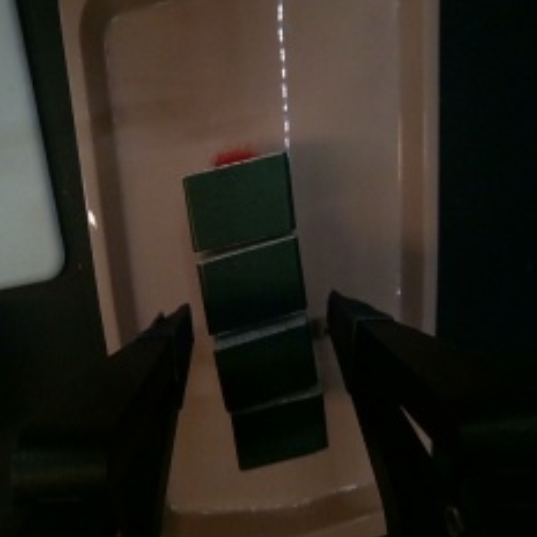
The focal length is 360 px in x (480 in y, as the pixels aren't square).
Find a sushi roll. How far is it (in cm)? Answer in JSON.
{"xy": [253, 292], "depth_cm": 14.5}
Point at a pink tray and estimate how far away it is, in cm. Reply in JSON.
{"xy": [364, 119], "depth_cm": 17.0}
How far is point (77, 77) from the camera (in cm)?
15.2
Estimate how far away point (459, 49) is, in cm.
16.7
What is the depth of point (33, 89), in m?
0.16
